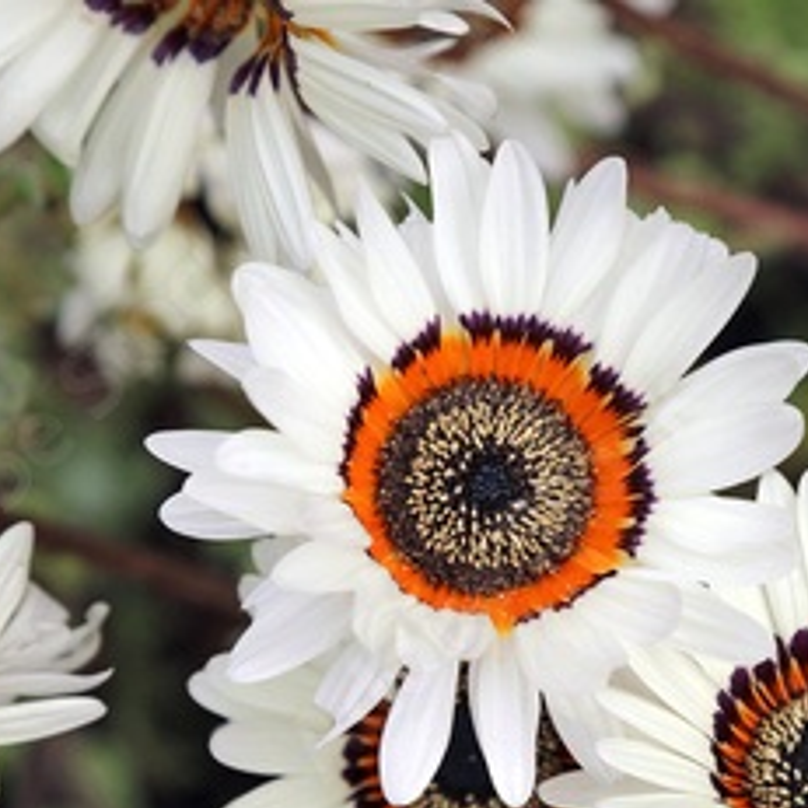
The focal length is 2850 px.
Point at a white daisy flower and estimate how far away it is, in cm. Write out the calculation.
Pixel: (494, 456)
Edges: (257, 680), (711, 239)
Span in pixels = √((711 - 257)² + (680 - 239)²) = 633 px
Real span ≈ 6.4 cm
Depth = focal length · real span / span in pixels = 2850 · 6.4 / 633 = 28.8 cm
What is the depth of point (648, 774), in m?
0.28
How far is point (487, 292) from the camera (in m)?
0.29
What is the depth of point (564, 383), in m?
0.30
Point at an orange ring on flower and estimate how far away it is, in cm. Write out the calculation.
Pixel: (498, 477)
Edges: (362, 383), (631, 554)
Span in pixels = √((631 - 362)² + (554 - 383)²) = 319 px
Real span ≈ 3.3 cm
Depth = focal length · real span / span in pixels = 2850 · 3.3 / 319 = 29.5 cm
